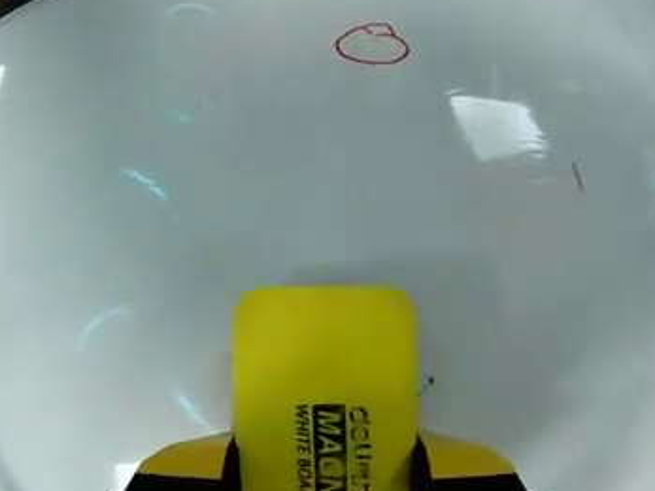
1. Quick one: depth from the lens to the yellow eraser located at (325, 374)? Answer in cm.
9.4 centimeters
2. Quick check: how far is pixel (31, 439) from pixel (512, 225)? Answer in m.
0.210 meters
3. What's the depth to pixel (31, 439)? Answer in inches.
4.4 inches
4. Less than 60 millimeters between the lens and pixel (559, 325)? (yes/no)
no
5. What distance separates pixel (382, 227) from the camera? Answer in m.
0.141 meters
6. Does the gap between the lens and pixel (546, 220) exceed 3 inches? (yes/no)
yes
